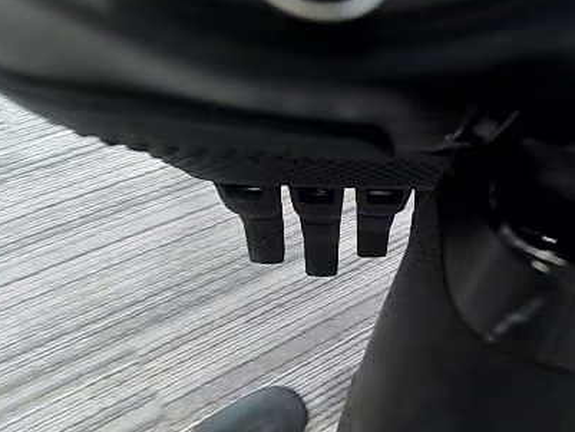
How far off is point (17, 10) from whoever took this picture?

around 6.1 cm

Would point (122, 249) be farther from the viewpoint than point (549, 340)? (Y/N)

Y

Looking at this photo, would you say point (413, 178) is nearer to the camera than point (86, 421)? (Y/N)

Y

